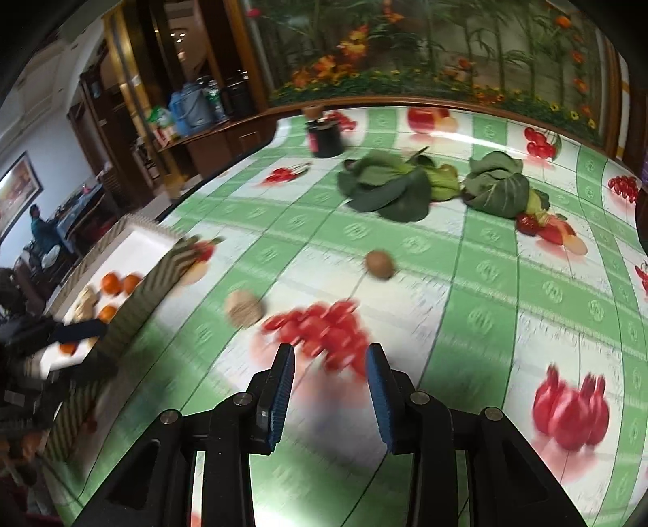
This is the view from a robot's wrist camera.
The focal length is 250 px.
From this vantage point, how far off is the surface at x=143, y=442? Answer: 4.8 centimetres
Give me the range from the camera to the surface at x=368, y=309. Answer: 17.5 centimetres
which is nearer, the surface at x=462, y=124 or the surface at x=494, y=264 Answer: the surface at x=494, y=264
